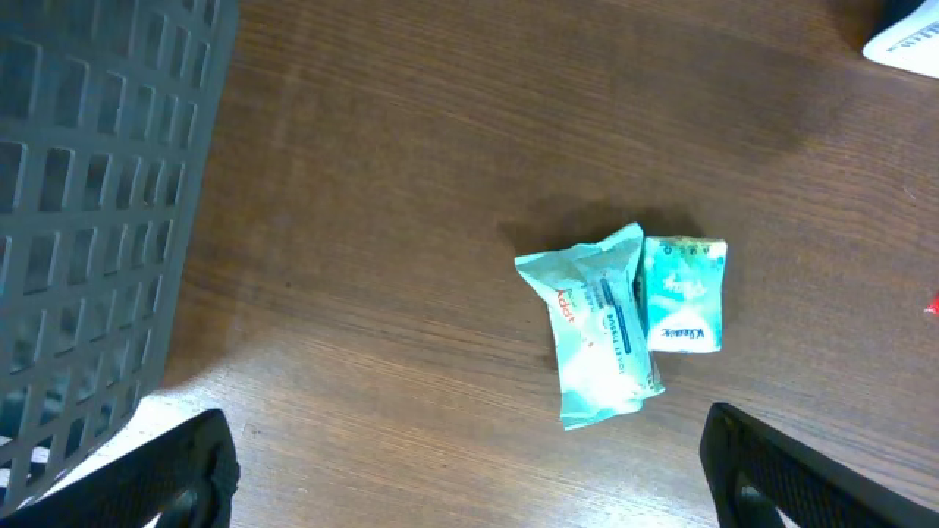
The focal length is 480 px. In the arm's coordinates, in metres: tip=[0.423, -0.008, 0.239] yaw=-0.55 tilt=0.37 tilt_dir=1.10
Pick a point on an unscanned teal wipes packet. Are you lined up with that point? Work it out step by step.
Unscanned teal wipes packet: at (581, 276)
Spot straight below the gripper: (481, 282)
Error right in the image: about 0.065 m
Error up in the image: about 0.008 m
Image right, in the arm's axes = (cos(yaw), sin(yaw)) = (cos(-0.55), sin(-0.55)) = (0.853, -0.523)
Image up, in the arm's axes = (-sin(yaw), cos(yaw)) = (0.523, 0.853)
Move = error right * image right + error up * image up = 0.065 * (0.853, -0.523) + 0.008 * (0.523, 0.853) = (0.060, -0.027) m
Target = tip + move = (0.423, -0.008) + (0.060, -0.027) = (0.483, -0.035) m
Length of the move = sqrt(0.060^2 + (-0.027)^2) = 0.066 m
Lined up (within 0.02 m)? 0.066 >= 0.02, so no
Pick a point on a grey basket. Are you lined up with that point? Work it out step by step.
Grey basket: at (115, 63)
Spot straight below the gripper: (481, 282)
Error right in the image: about -0.168 m
Error up in the image: about 0.115 m
Image right, in the arm's axes = (cos(yaw), sin(yaw)) = (cos(-0.55), sin(-0.55)) = (0.853, -0.523)
Image up, in the arm's axes = (-sin(yaw), cos(yaw)) = (0.523, 0.853)
Move = error right * image right + error up * image up = -0.168 * (0.853, -0.523) + 0.115 * (0.523, 0.853) = (-0.083, 0.186) m
Target = tip + move = (0.423, -0.008) + (-0.083, 0.186) = (0.340, 0.178) m
Length of the move = sqrt((-0.083)^2 + 0.186^2) = 0.204 m
Lined up (within 0.02 m)? 0.204 >= 0.02, so no
